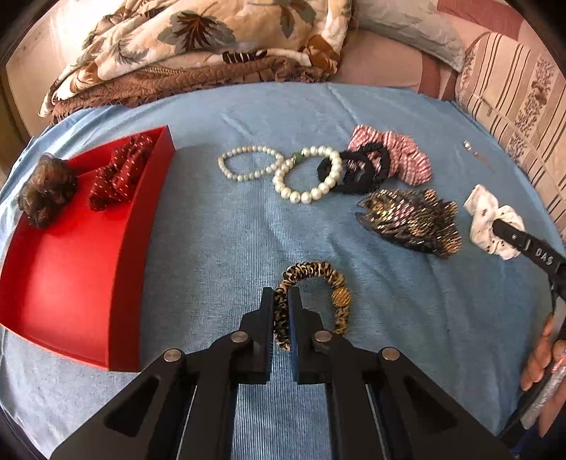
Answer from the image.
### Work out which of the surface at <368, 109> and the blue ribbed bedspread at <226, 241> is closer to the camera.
the blue ribbed bedspread at <226, 241>

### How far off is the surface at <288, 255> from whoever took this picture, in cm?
15.5 centimeters

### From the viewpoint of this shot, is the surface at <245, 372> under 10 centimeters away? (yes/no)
yes

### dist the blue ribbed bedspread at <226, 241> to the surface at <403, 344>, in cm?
14.8 centimeters

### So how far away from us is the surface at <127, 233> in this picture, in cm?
12.0 centimeters

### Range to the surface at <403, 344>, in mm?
117 millimeters

